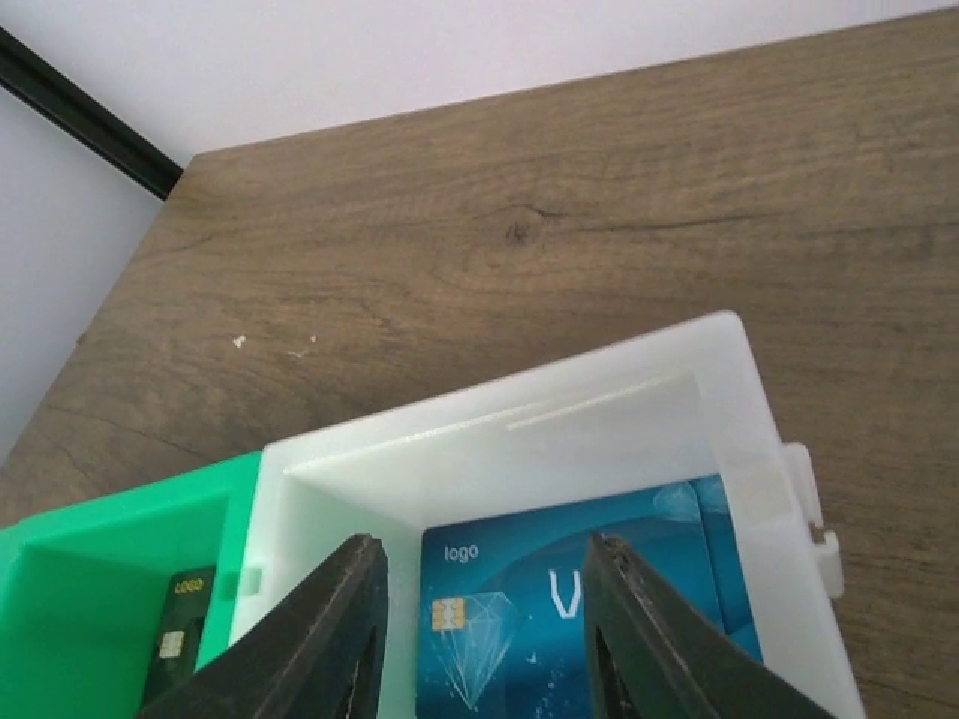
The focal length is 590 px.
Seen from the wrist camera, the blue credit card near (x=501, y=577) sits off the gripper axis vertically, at 2.3 inches down.
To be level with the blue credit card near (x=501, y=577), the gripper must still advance 2.2 inches.
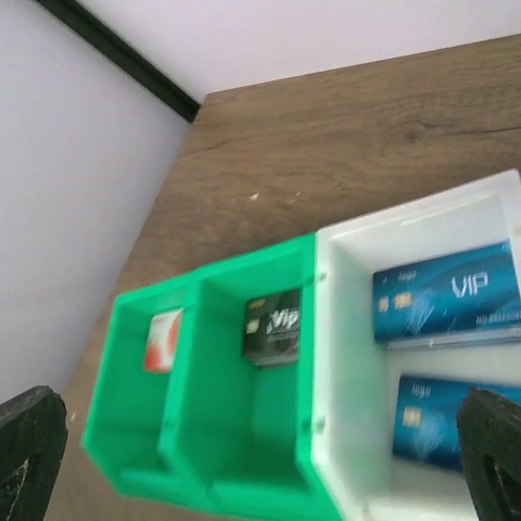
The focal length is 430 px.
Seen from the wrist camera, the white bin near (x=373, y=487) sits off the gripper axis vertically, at 6.0 inches down.
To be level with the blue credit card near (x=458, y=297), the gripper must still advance 6.3 inches.
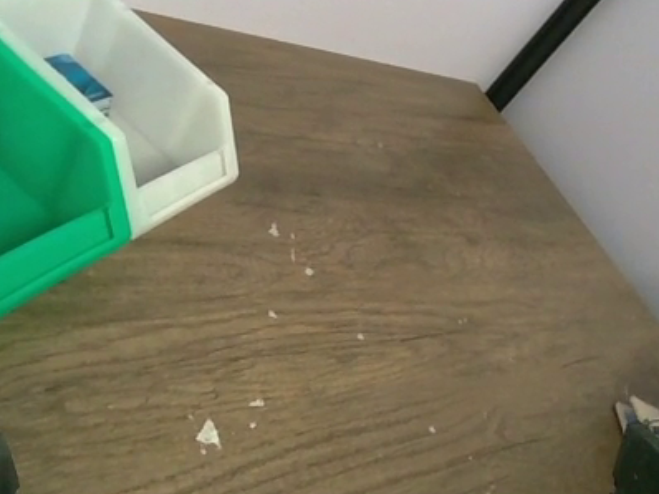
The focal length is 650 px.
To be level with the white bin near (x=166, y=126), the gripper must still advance 16.8 inches.
